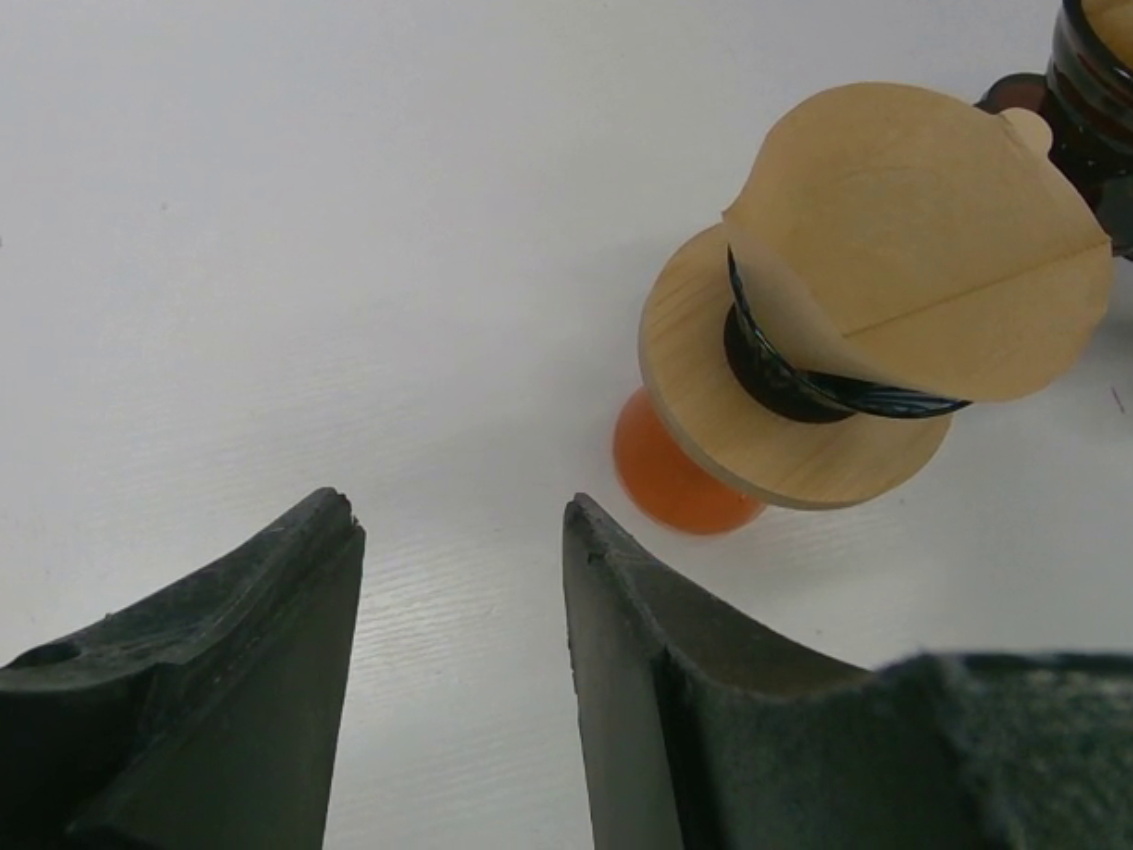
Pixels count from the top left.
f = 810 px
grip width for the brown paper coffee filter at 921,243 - 11.1 centimeters.
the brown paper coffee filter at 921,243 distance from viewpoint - 22.5 centimeters.
